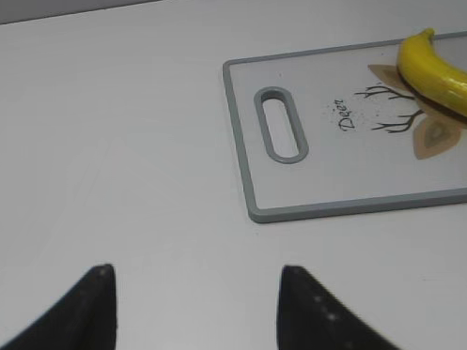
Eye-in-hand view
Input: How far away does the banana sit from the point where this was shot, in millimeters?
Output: About 434 mm.
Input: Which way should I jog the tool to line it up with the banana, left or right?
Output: Right.
